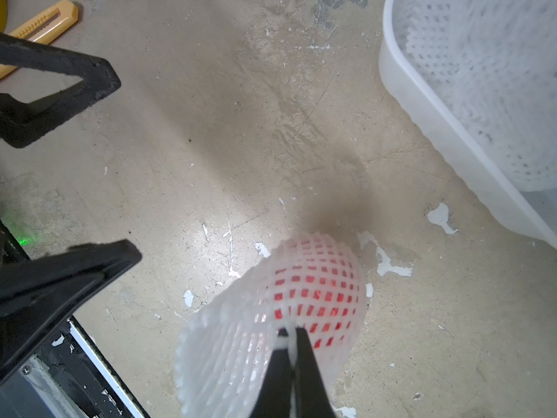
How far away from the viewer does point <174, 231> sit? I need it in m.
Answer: 0.265 m
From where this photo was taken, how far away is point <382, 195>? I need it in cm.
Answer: 22.7 cm
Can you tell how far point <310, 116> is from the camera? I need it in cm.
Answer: 23.6 cm
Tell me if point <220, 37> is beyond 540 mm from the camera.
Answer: no
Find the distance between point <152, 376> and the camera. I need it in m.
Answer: 0.278 m
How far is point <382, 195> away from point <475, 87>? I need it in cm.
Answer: 10.3 cm
